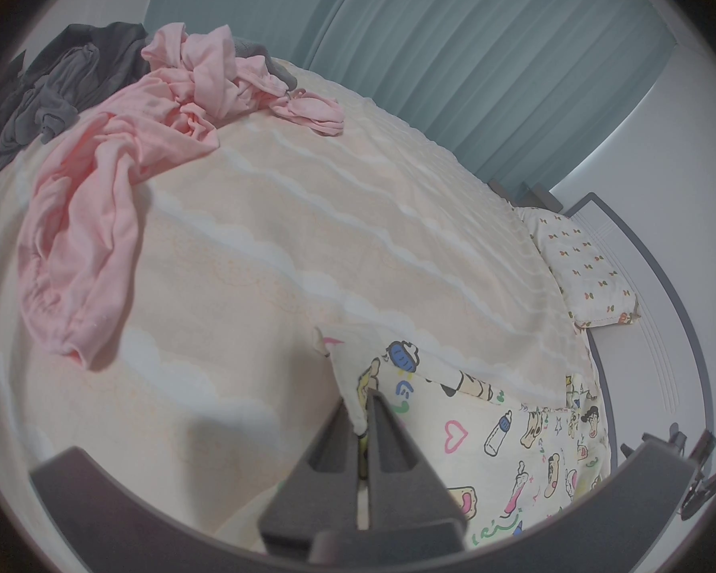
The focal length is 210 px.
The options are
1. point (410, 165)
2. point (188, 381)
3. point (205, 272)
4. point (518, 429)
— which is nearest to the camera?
point (188, 381)

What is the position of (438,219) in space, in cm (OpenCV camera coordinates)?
(10.2, -8.5, 24.7)

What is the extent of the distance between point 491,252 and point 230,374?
38.0cm

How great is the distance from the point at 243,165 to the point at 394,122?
2.235 feet

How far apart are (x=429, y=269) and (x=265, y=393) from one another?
0.159 metres

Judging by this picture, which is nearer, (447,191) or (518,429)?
(518,429)

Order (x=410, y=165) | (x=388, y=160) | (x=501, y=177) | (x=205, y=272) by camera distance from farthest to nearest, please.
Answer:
(x=501, y=177), (x=410, y=165), (x=388, y=160), (x=205, y=272)

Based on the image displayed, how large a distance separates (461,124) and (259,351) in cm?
138.5

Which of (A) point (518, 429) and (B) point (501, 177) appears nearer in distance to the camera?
(A) point (518, 429)

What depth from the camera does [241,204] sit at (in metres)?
0.124

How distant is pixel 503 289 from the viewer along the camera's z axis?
0.244 meters

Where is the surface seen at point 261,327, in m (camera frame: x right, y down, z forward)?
(-0.045, 0.019, 0.091)

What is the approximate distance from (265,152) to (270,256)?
0.130 m

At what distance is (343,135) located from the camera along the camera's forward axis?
0.919 ft

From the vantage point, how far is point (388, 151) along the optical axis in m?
0.326

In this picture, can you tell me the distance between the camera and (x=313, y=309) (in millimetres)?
108

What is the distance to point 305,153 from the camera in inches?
7.88

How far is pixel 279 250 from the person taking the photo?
4.70 inches

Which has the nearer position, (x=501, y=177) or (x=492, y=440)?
(x=492, y=440)

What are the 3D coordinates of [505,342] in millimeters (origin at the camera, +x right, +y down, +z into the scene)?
(153, 58, 183)

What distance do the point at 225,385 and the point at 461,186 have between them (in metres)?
0.617

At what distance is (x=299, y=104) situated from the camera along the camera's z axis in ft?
0.779

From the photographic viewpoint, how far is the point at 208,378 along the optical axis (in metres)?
0.069
